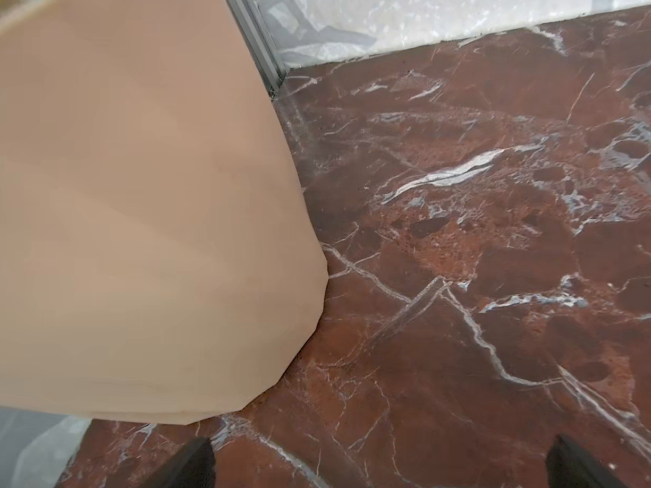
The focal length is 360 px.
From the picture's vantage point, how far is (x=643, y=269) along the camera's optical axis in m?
0.17

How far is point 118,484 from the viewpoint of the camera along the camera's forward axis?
0.23 meters

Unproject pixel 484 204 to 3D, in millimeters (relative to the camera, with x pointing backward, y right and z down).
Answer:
(-234, 111, -25)

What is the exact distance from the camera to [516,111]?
0.894 ft

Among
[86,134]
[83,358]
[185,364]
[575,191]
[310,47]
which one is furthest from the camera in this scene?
[310,47]

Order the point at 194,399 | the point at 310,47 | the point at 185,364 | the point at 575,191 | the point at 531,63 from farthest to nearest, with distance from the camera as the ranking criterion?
the point at 310,47 → the point at 531,63 → the point at 575,191 → the point at 194,399 → the point at 185,364

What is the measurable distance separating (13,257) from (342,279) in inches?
6.77

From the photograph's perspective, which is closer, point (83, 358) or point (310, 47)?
point (83, 358)

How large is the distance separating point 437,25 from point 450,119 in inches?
6.76

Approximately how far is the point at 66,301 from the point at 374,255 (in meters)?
0.17

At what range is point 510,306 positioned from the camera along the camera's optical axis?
18.8 cm

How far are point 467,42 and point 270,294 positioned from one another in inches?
13.00

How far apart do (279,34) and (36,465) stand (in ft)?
1.53

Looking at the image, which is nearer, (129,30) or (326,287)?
(129,30)

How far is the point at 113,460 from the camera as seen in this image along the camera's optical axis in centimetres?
24.1

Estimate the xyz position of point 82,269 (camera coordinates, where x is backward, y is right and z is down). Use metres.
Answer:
(-0.111, -0.066, 0.007)

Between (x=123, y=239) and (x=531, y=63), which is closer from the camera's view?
(x=123, y=239)

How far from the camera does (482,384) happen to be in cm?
17.2

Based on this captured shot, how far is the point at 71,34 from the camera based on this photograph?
0.09m

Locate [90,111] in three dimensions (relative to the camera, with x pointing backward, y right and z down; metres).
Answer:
(-0.097, -0.055, -0.030)

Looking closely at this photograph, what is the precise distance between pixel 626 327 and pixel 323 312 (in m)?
0.17

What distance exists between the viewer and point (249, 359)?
0.19 m

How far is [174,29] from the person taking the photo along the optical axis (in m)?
0.11
